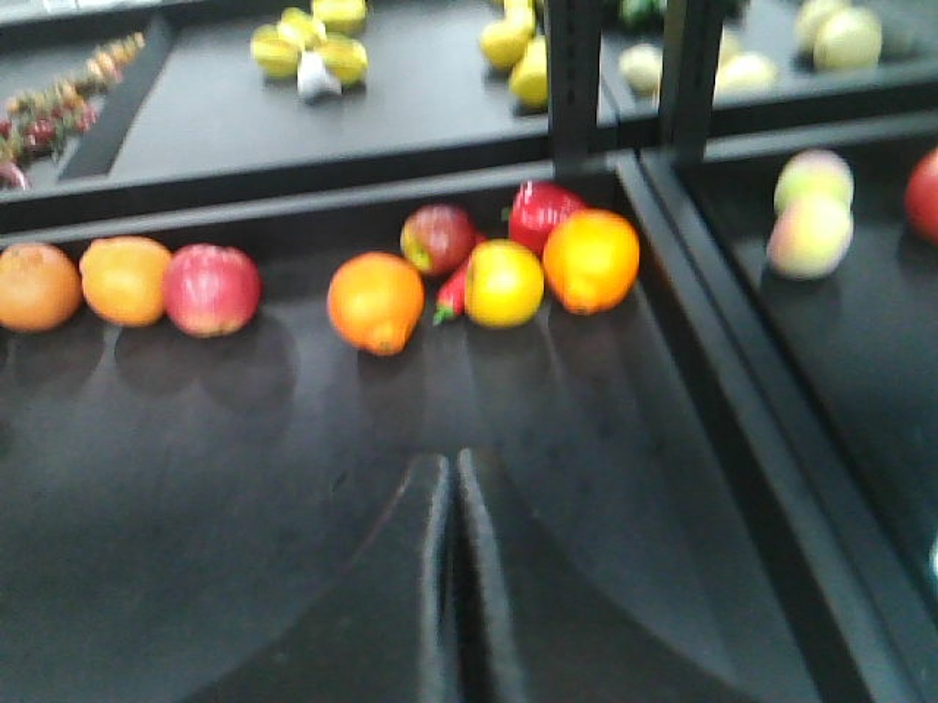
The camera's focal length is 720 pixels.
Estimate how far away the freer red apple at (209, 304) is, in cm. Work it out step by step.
True size ≈ 9.1 cm
Opposite edges: (205, 336), (218, 246)
Size in the image = √((218 - 205)² + (336 - 246)²) = 91 px
Depth = focal length × true size / size in the image = 720 × 9.1 / 91 = 72.0 cm
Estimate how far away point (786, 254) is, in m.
0.701
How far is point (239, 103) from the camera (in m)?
1.172
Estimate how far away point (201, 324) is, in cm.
71.9
